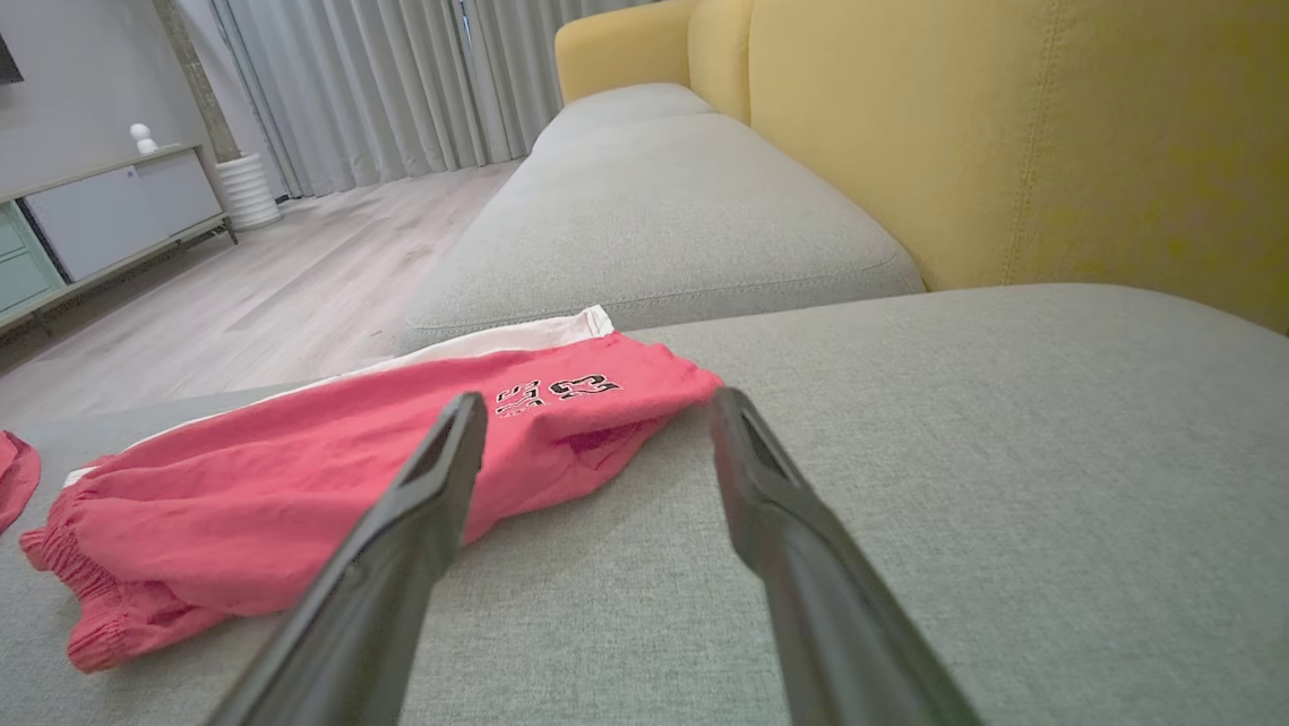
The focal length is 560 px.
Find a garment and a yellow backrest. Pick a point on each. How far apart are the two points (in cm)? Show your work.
Garment: at (189, 537), depth ≈ 20.5 cm
Yellow backrest: at (1029, 73), depth ≈ 41.3 cm
Offset in the image plane ≈ 56.2 cm
Depth offset = 41.3 − 20.5 = 20.8 cm
Total distance = √(offset in the image plane² + depth offset²) = √(56.2² + 20.8²) = 59.9 cm
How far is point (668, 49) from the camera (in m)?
2.383
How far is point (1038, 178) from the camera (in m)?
0.438
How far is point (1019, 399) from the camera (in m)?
0.262
